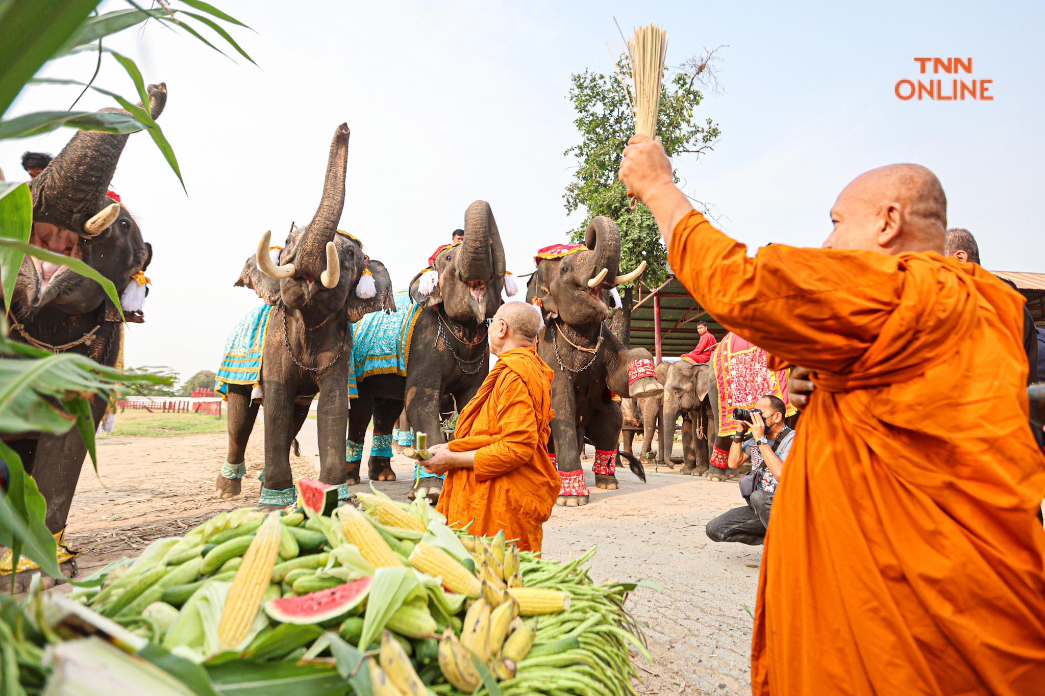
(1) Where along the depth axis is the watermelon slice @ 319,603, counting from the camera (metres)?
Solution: It's roughly 1.19 meters from the lens.
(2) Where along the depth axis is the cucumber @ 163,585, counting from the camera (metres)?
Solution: It's roughly 1.25 meters from the lens.
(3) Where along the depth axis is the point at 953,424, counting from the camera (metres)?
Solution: It's roughly 1.41 meters from the lens.
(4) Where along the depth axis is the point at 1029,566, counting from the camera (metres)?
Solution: It's roughly 1.39 meters from the lens.
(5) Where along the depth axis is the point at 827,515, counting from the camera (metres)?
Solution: It's roughly 1.54 meters from the lens.
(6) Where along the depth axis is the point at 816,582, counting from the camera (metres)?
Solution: It's roughly 1.56 meters from the lens.
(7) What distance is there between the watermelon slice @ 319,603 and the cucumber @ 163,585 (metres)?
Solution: Estimated: 0.29 meters.
